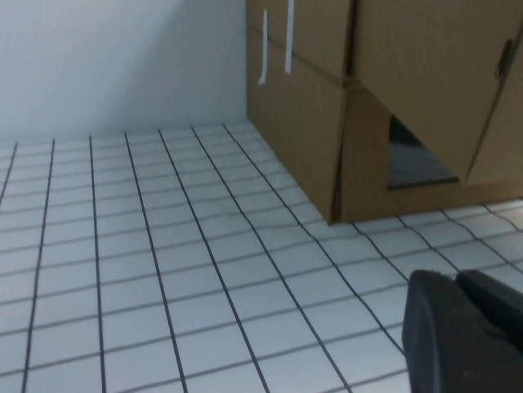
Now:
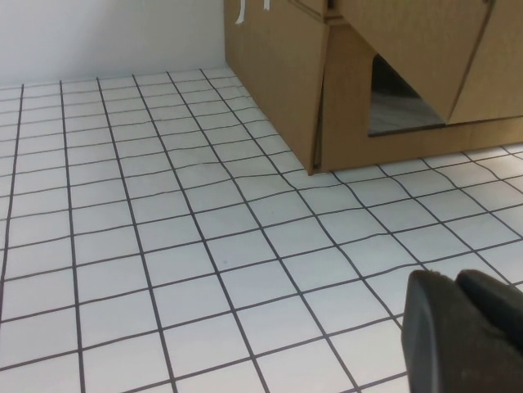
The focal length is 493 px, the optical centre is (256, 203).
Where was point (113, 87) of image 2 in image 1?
[140, 141]
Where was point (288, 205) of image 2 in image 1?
[308, 254]
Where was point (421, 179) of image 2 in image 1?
[440, 230]
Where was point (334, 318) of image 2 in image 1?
[353, 368]
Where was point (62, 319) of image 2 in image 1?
[88, 367]
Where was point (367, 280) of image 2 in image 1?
[388, 330]
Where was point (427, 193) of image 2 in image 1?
[447, 244]
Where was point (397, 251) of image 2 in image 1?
hidden
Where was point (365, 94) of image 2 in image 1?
[382, 148]
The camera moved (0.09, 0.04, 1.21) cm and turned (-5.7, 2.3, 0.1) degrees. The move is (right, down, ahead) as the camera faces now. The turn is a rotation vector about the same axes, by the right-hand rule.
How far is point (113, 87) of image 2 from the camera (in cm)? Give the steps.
Same point in image 1: (140, 141)
Lens distortion: small
Without the rotation = (140, 141) rotated by (5.7, -2.3, -0.1) degrees = (116, 90)
Shift in x = 116 - 113 = 3 px, too small to triangulate
Depth ≈ 67.6 cm
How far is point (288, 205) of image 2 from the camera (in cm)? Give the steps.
Same point in image 1: (308, 254)
Lens distortion: small
Without the rotation = (308, 254) rotated by (5.7, -2.3, -0.1) degrees = (288, 205)
Shift in x = 288 - 288 = 0 px, too small to triangulate
Depth ≈ 44.5 cm
